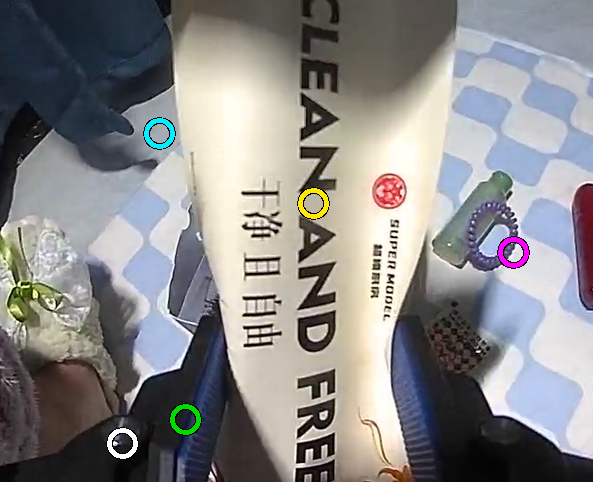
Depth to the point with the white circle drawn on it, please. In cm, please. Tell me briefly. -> Around 7.5 cm.
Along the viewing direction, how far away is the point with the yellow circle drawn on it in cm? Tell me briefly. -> The point with the yellow circle drawn on it sits about 11.3 cm away.
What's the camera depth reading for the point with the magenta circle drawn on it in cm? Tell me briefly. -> It's 47.3 cm away.
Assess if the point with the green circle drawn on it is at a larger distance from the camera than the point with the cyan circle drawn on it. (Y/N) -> N
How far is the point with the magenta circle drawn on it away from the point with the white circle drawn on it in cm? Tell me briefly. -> 46.0 cm
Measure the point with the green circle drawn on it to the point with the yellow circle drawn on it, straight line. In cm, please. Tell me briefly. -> Just about 5.2 cm.
